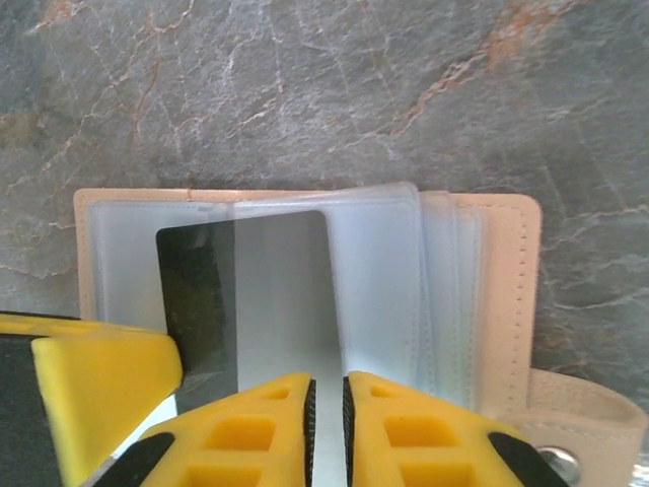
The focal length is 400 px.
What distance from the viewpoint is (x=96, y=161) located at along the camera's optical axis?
15.2 cm

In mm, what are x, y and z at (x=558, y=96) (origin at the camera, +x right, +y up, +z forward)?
(51, 32, 87)

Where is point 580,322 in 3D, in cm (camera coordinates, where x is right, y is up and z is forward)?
(5.8, -1.9, 9.0)

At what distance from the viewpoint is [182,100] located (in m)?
0.13

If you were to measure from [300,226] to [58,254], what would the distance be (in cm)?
12.1

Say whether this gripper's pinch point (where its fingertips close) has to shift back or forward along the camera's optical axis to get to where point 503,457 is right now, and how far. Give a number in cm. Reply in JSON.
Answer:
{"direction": "back", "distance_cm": 3.7}

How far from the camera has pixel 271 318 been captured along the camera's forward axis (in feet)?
0.39

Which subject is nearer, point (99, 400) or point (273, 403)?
point (273, 403)

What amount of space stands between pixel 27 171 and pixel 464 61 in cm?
18.2

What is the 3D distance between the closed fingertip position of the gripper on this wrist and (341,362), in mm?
19

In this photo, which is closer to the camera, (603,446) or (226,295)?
(603,446)

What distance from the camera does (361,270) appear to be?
107 mm

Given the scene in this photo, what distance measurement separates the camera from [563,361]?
0.302 feet

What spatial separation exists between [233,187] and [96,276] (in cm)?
7.7

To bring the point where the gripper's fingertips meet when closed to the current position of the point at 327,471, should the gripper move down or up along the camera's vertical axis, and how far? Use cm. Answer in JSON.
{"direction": "down", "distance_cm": 3.5}

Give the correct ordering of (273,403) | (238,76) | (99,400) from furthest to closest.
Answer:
(238,76) > (99,400) > (273,403)

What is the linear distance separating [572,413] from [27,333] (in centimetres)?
12.9

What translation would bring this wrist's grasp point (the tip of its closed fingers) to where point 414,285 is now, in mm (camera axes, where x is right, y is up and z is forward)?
(21, 24, 8)

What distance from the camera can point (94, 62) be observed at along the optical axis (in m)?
0.15

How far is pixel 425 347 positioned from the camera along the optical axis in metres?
0.10

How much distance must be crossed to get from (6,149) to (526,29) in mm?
209

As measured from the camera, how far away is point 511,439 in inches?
2.40

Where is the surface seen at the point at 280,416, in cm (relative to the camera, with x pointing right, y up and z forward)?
(-0.8, -3.1, 6.9)

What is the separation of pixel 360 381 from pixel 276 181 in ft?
0.21

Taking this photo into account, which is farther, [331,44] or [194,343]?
[194,343]

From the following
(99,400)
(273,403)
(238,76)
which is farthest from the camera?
(238,76)

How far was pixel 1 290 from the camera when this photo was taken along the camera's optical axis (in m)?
0.19
